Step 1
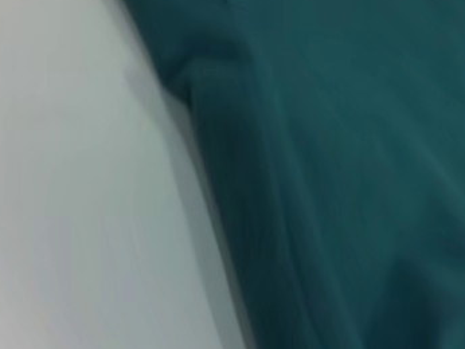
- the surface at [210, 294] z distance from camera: 21.3 centimetres
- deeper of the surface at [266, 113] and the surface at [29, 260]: the surface at [266, 113]
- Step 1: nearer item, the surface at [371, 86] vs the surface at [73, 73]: the surface at [73, 73]
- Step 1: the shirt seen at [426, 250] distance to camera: 24.3 centimetres
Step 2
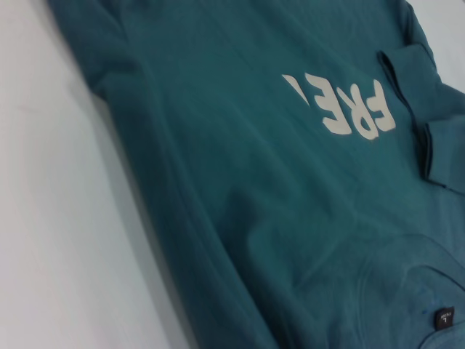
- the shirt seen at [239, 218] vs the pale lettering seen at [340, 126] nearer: the shirt
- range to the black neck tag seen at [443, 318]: 31.2 centimetres
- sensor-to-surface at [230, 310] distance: 19.6 centimetres
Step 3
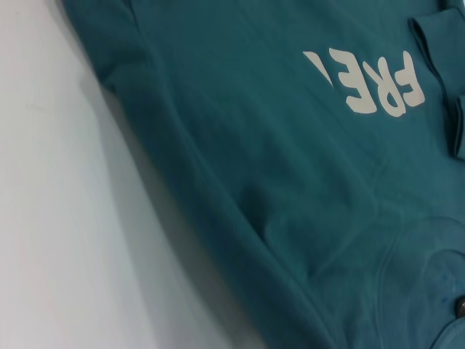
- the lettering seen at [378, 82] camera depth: 35.3 centimetres
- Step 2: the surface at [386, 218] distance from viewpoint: 32.6 centimetres
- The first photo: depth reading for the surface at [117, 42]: 23.8 centimetres
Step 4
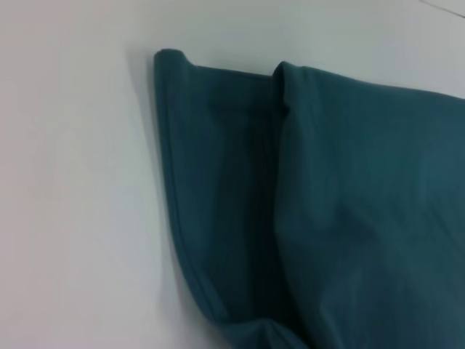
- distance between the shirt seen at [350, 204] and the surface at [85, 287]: 15.0 centimetres
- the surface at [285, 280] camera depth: 21.3 centimetres
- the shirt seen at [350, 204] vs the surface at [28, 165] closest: the surface at [28, 165]
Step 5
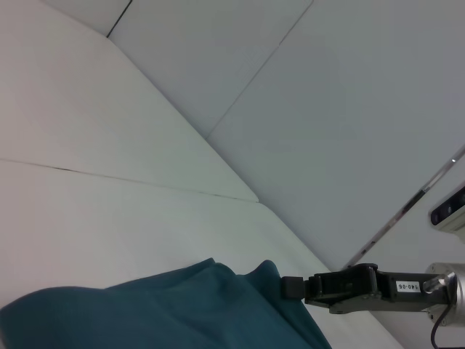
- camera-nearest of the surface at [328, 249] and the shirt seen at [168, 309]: the shirt seen at [168, 309]
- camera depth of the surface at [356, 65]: 78.8 centimetres
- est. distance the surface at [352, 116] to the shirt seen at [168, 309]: 55.1 centimetres
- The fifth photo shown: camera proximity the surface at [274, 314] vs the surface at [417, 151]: the surface at [274, 314]
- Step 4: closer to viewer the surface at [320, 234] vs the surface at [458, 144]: the surface at [320, 234]
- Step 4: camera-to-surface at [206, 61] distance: 25.4 centimetres
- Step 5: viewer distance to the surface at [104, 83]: 75.6 centimetres
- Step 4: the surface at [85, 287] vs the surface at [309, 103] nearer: the surface at [85, 287]
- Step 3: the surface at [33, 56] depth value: 20.0 centimetres
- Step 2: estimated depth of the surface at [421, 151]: 41.9 centimetres
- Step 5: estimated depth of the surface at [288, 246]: 71.1 centimetres
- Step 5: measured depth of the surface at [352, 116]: 78.5 centimetres
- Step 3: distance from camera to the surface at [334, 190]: 25.6 centimetres
